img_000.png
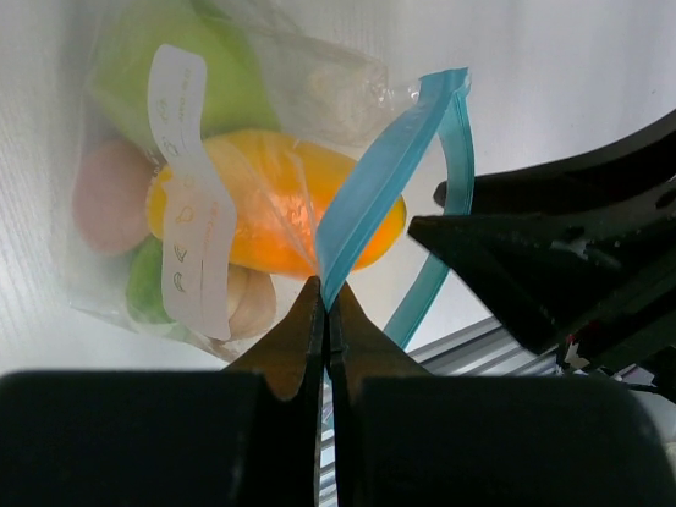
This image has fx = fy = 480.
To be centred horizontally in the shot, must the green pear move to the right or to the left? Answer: right
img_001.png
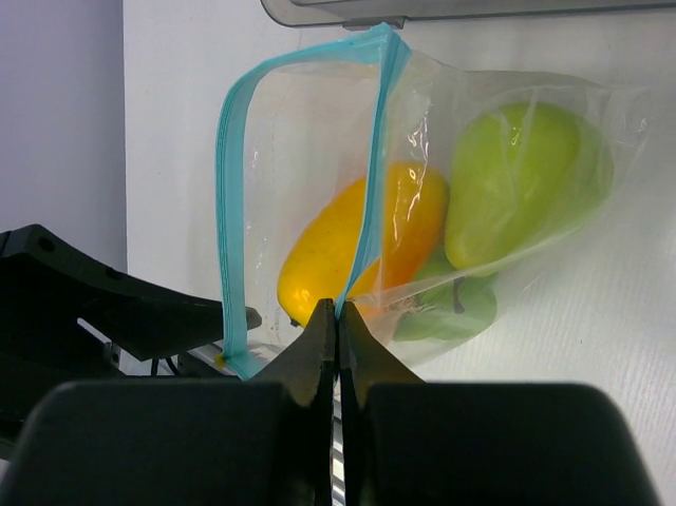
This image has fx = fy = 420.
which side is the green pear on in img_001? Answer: right
